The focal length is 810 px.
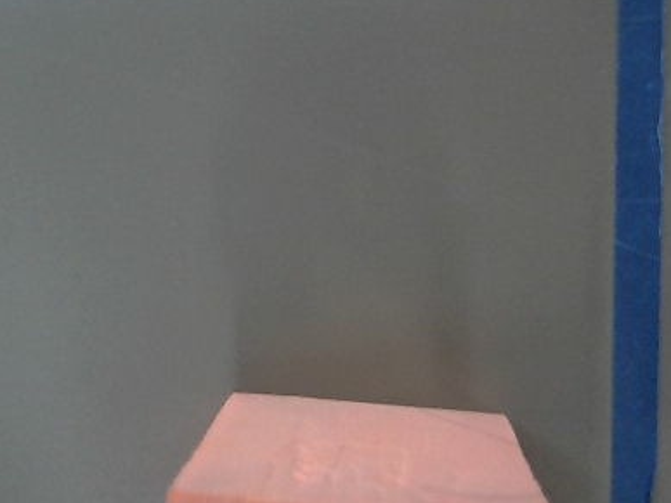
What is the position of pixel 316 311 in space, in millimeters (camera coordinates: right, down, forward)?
(-4, 14, 183)

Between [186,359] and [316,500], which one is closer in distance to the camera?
[316,500]

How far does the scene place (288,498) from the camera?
125 mm

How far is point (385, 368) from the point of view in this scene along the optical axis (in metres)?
0.183

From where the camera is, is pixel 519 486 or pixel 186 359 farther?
pixel 186 359

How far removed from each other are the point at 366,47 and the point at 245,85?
1.11 inches

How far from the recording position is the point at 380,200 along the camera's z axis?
18.0cm

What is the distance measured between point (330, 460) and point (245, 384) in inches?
1.84

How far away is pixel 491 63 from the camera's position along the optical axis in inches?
6.94

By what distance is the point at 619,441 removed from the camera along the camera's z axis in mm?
181

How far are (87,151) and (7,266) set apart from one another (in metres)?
0.033

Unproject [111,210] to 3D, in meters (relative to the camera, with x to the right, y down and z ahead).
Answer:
(-0.052, -0.009, 0.184)

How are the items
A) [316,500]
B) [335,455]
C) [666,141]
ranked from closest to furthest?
[316,500] → [335,455] → [666,141]

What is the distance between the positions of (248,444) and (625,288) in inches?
3.51

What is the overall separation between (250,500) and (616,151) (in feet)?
0.356

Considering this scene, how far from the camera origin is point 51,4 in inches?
7.11

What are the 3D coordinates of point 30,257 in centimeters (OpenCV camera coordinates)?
(-7.1, 0.1, 18.6)

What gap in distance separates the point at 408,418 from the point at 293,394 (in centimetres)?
2.7

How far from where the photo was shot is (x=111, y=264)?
0.185 metres

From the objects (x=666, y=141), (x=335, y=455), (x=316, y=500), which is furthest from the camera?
(x=666, y=141)

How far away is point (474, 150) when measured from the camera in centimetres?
17.8

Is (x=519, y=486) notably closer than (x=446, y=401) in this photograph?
Yes

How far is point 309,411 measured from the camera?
172mm
